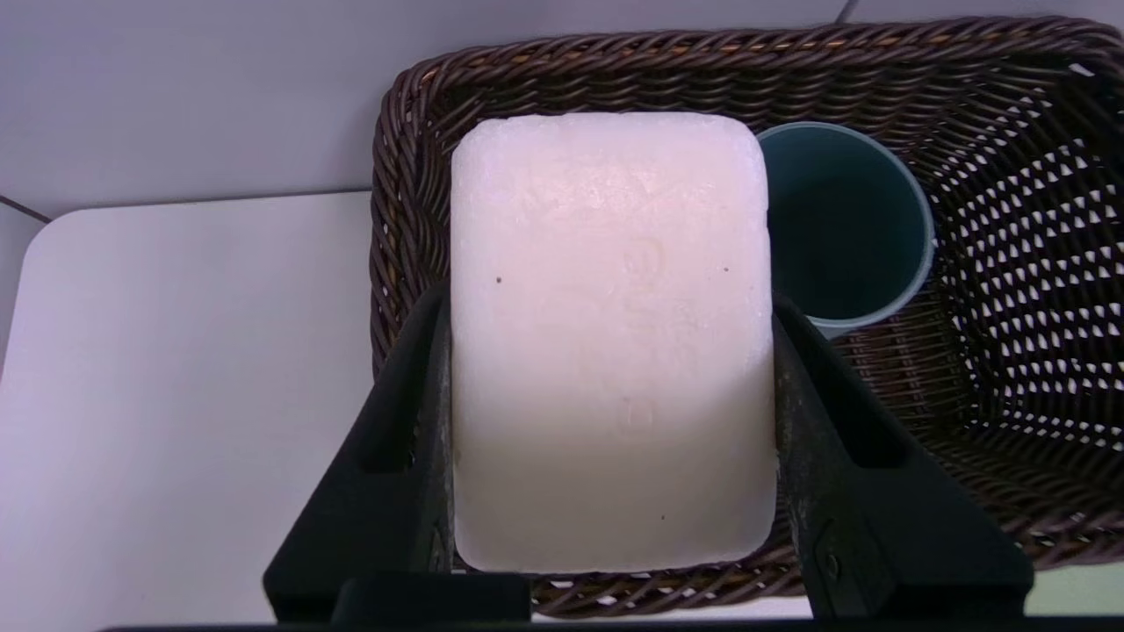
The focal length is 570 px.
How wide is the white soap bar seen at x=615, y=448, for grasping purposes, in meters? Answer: 0.062 meters
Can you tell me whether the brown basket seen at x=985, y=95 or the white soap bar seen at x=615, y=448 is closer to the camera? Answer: the white soap bar
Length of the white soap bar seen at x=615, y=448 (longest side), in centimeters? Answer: 8.9 centimeters
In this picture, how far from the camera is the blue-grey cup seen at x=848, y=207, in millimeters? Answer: 211 millimeters
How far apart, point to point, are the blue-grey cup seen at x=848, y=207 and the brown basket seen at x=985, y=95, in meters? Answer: 0.096 meters
